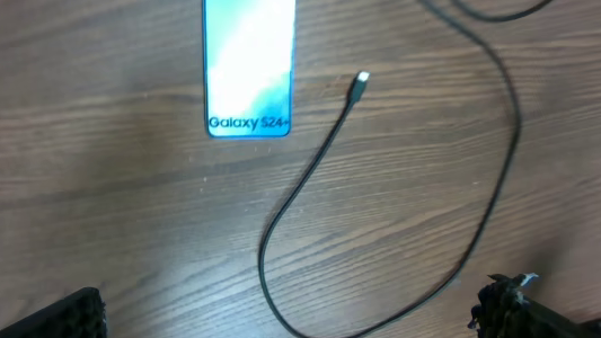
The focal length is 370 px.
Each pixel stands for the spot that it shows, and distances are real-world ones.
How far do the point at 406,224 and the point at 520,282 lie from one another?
0.173 m

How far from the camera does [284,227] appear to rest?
0.361 meters

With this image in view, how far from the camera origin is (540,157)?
16.55 inches

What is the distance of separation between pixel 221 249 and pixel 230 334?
9.6 centimetres

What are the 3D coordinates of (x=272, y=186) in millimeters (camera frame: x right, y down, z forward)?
(-27, 17, 349)

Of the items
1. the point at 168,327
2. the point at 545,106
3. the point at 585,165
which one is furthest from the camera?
the point at 585,165

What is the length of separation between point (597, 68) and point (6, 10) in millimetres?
562

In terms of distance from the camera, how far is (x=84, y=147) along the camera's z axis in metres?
0.299

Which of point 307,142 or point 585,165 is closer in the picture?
point 307,142

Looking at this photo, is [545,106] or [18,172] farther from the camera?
[545,106]

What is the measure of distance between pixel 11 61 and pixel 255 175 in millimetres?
214

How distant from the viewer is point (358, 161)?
1.199 ft

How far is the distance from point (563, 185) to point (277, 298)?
353 mm

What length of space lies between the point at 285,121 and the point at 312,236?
121mm

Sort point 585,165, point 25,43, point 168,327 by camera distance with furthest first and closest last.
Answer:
point 585,165
point 168,327
point 25,43

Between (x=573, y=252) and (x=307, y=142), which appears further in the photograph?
(x=573, y=252)

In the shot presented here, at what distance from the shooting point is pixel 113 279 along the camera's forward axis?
329mm

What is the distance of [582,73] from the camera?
0.410 metres

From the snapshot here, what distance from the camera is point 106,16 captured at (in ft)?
0.932

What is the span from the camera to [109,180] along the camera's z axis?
310 mm

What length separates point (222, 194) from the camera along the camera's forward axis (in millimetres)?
338

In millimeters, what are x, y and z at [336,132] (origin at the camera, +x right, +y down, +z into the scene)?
(33, -34, 348)

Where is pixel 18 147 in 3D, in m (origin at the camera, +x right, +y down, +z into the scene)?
(-0.230, -0.018, 0.286)
